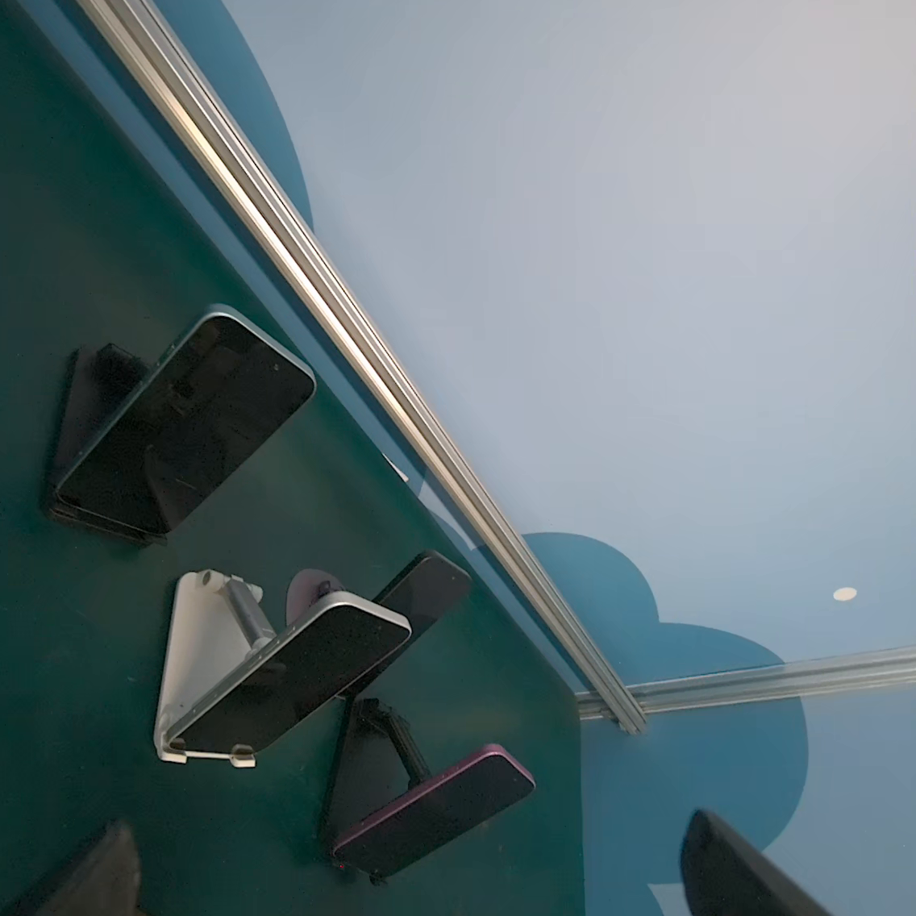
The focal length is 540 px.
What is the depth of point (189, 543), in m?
0.381
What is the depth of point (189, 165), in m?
0.440
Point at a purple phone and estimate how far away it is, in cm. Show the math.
Location: (460, 796)
Opposite edges: (344, 865), (518, 763)
Span in pixels = √((518 − 344)² + (865 − 763)²) = 202 px
Real span ≈ 15.0 cm
Depth = focal length × real span ÷ span in pixels = 540 × 15.0 ÷ 202 = 40.1 cm
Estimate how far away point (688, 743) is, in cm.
81.8
